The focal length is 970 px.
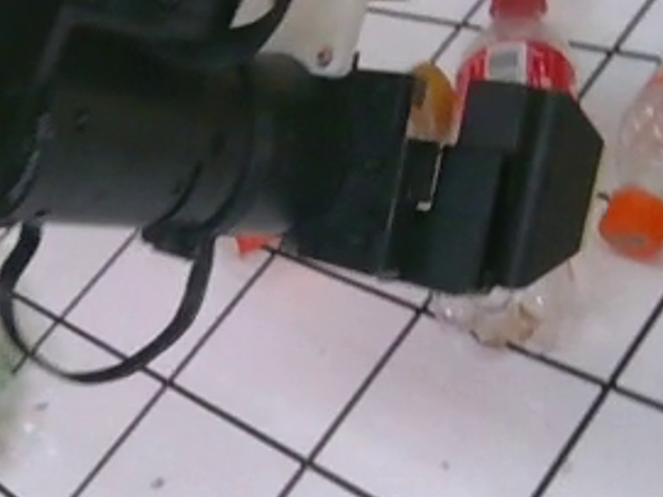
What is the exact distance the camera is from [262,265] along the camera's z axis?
55.8 cm

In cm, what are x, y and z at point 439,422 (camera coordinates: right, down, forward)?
(4.9, 8.2, 46.2)

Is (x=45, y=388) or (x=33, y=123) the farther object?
(x=45, y=388)

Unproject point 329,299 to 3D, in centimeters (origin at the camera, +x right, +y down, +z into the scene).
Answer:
(-0.2, 2.8, 52.8)

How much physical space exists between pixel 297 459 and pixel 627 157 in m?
0.214

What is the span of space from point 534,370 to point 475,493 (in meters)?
0.067

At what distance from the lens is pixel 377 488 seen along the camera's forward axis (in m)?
0.448

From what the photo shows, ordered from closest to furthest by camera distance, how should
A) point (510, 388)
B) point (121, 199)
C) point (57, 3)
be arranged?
1. point (57, 3)
2. point (121, 199)
3. point (510, 388)

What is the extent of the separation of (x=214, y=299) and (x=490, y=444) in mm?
182

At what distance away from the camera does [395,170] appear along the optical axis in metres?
0.288

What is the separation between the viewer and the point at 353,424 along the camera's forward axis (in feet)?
1.553

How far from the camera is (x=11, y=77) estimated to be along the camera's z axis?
0.699ft

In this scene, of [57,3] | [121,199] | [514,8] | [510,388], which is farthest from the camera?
[514,8]

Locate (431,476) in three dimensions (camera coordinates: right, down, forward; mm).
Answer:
(44, 103, 445)

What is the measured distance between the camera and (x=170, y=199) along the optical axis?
0.836ft

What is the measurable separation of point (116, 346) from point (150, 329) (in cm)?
2.2

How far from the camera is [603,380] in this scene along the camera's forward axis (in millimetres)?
454

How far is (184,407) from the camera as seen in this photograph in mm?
507

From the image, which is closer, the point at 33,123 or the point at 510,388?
the point at 33,123

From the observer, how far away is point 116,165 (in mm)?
235

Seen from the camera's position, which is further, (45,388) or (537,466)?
(45,388)

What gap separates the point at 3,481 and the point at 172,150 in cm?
33.4

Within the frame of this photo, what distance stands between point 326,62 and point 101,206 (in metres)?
0.091
